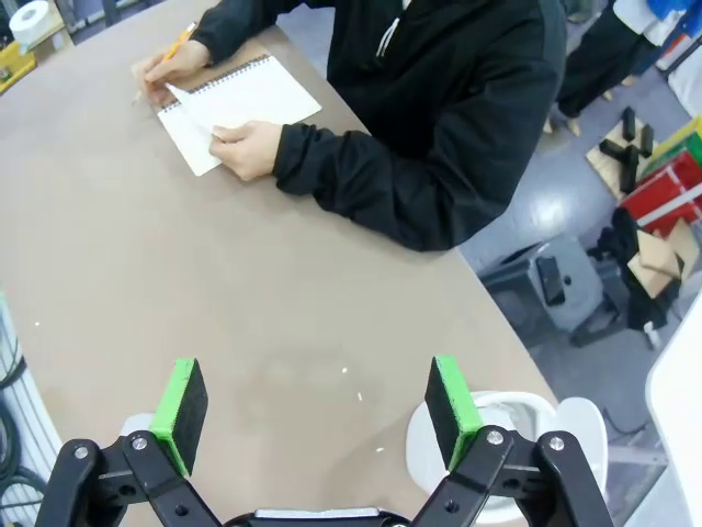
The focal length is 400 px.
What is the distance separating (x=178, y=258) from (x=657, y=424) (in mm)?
830

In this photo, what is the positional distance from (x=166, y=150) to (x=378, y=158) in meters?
0.30

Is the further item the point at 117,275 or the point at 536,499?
the point at 117,275

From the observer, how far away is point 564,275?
3.632 ft

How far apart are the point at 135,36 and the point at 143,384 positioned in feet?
1.99

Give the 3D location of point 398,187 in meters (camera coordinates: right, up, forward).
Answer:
(0.057, 0.105, 0.479)

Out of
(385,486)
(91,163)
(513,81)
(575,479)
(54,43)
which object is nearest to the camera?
(575,479)

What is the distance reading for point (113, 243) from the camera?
0.47 m

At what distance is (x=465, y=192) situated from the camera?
18.48 inches

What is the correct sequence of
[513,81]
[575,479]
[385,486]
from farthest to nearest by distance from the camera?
[385,486] → [513,81] → [575,479]

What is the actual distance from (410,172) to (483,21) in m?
0.21

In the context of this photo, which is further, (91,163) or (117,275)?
(91,163)

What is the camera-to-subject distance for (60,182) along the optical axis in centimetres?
47.8

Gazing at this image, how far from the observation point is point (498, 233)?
1.60m

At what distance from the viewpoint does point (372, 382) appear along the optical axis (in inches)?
18.65

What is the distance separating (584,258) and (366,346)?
989 mm

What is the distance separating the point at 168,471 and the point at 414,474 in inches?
16.50

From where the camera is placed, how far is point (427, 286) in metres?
0.52

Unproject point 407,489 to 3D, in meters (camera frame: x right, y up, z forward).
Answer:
(0.068, -0.268, 0.443)

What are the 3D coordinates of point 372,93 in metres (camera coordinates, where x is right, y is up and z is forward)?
(0.031, 0.275, 0.571)

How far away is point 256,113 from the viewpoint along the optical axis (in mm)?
550

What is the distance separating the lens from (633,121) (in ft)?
6.29
